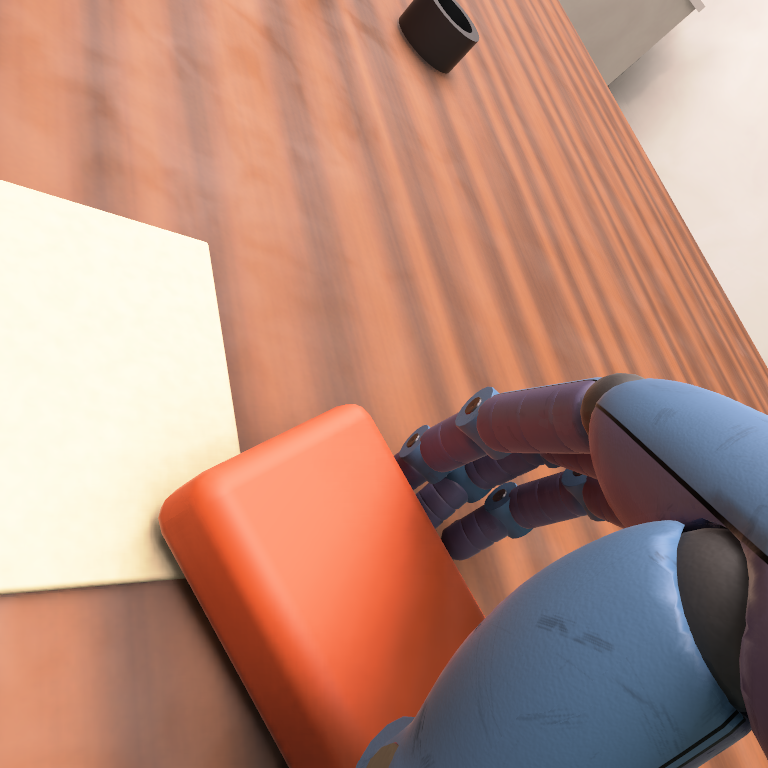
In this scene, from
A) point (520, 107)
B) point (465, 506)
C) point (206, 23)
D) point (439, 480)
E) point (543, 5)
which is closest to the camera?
point (439, 480)

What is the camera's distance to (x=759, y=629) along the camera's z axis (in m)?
0.069

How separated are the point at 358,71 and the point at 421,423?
0.251 metres

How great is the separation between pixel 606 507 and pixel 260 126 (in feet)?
0.746

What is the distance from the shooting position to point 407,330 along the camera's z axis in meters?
0.293

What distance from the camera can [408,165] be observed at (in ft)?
1.243

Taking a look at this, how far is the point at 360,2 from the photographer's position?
456 mm

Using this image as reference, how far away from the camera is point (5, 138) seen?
19.6 cm

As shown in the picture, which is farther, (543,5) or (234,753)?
(543,5)

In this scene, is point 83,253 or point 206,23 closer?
point 83,253

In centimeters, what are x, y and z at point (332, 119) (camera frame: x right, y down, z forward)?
(-2.8, -14.4, 34.3)

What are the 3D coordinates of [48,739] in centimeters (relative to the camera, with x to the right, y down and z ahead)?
(-7.0, 7.4, 13.1)

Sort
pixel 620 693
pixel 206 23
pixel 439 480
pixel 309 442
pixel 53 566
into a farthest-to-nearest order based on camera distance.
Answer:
pixel 206 23
pixel 439 480
pixel 309 442
pixel 53 566
pixel 620 693

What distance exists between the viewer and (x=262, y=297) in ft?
0.783

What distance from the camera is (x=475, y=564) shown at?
0.247 metres

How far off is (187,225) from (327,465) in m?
0.113

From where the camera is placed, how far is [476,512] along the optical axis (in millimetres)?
221

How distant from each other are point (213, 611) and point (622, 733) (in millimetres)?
107

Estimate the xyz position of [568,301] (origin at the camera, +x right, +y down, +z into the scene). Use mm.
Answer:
(131, -58, 446)

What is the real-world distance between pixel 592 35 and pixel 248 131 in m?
2.854

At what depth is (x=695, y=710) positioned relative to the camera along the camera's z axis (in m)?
0.074

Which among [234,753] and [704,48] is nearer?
[234,753]

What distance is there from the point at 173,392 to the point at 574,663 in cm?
14.4
